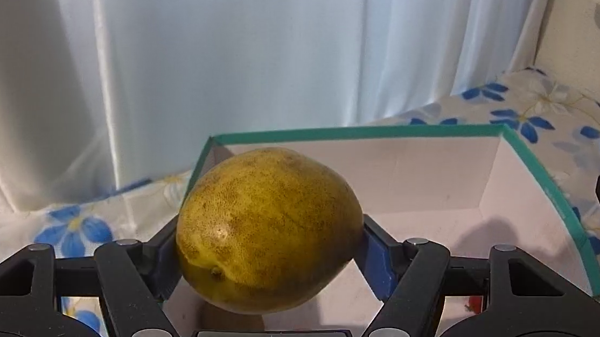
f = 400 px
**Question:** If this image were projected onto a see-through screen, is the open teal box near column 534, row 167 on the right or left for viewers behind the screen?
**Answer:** left

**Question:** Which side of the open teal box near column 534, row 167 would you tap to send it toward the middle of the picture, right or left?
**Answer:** right

